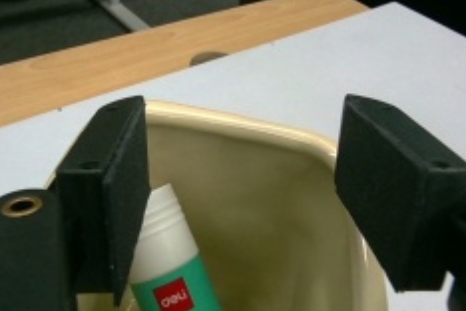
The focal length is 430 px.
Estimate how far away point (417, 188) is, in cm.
7.5
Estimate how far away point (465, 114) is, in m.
0.343
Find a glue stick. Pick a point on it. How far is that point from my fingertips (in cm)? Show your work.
Where the fingertips would meet: at (251, 158), depth: about 11.2 cm
Glue stick: at (170, 282), depth: about 13.4 cm
Forward = object depth - fingertip depth = 13.4 - 11.2 = 2.2 cm
Right of the fingertips: about -2.3 cm
Down from the fingertips: about 3.9 cm
Straight-line distance = sqrt(forward^2 + right^2 + down^2) = sqrt(2.2^2 + (-2.3)^2 + 3.9^2) = 5.0 cm
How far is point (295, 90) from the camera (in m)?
0.345
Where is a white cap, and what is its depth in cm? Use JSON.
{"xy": [168, 248], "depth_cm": 13.5}
